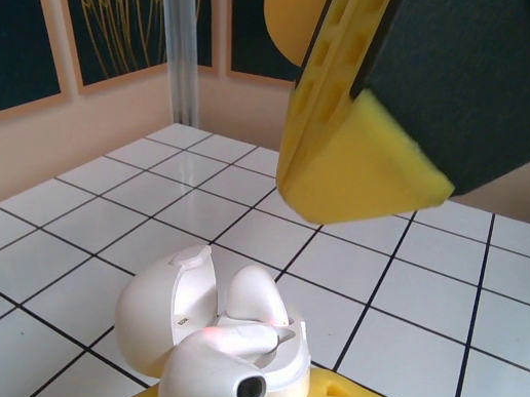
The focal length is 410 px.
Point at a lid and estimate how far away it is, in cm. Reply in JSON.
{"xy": [167, 302], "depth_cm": 7.2}
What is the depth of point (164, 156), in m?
0.701
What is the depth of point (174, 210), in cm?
56.2
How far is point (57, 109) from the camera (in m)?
0.610
